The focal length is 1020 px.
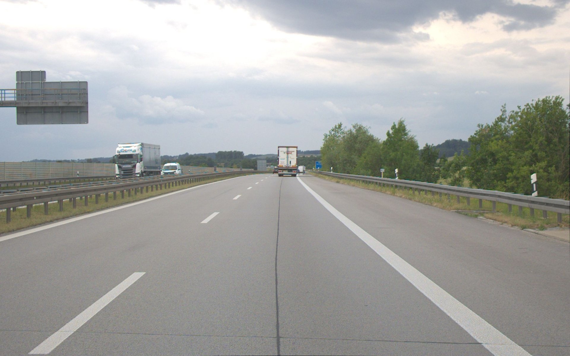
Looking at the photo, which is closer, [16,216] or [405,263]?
[405,263]

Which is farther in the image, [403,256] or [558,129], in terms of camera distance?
[558,129]

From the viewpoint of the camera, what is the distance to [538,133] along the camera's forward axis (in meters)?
42.8

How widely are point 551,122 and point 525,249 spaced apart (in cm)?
2435

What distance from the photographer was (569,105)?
4267cm

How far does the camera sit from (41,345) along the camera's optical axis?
8409 millimetres

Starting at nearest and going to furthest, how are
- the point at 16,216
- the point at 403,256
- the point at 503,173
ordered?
the point at 403,256, the point at 16,216, the point at 503,173

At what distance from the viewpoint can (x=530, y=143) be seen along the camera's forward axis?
4257 cm

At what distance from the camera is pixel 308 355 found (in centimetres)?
799

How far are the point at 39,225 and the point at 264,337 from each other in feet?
52.0

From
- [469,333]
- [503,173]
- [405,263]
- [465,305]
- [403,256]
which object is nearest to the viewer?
[469,333]

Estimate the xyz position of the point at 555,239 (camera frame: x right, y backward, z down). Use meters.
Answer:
(5.55, -20.76, 1.33)

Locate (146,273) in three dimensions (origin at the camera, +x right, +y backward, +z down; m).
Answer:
(-1.86, -13.80, 1.33)

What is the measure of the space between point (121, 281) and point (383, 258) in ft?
16.7

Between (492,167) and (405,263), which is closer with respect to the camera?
(405,263)

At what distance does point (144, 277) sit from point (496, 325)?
5.32 m

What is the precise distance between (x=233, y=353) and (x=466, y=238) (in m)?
13.7

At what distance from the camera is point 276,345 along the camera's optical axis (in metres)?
8.34

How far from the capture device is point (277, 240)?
771 inches

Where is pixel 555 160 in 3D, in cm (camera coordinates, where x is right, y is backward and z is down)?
(1123, -4187, -57)

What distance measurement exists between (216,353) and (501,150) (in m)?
36.3

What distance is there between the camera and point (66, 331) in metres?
9.02

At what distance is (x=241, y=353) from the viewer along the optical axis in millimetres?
8055
